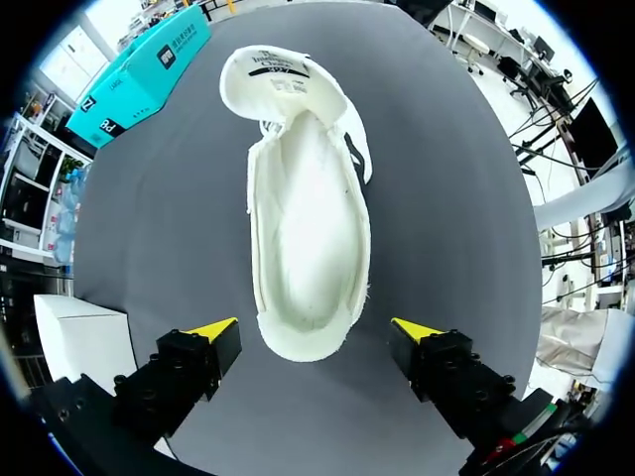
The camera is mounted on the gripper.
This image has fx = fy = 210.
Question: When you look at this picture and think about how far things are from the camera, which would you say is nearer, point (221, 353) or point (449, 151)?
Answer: point (221, 353)

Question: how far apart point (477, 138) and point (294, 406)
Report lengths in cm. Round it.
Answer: roughly 46 cm

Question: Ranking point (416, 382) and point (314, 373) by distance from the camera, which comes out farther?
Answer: point (314, 373)

